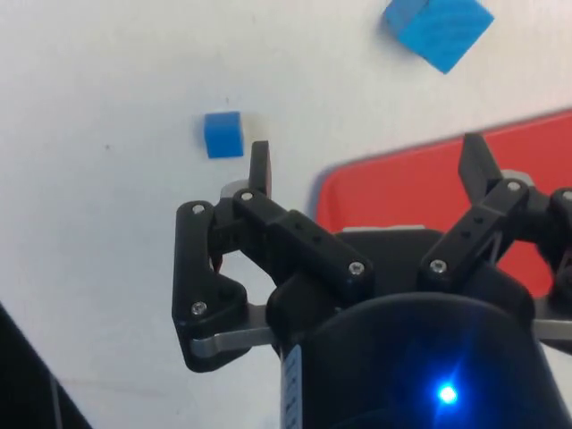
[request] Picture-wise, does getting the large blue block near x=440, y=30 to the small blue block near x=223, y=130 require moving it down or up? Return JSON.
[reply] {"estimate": "down"}
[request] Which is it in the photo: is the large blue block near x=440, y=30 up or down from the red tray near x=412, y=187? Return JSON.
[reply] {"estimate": "up"}
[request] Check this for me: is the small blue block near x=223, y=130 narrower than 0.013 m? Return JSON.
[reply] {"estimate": false}
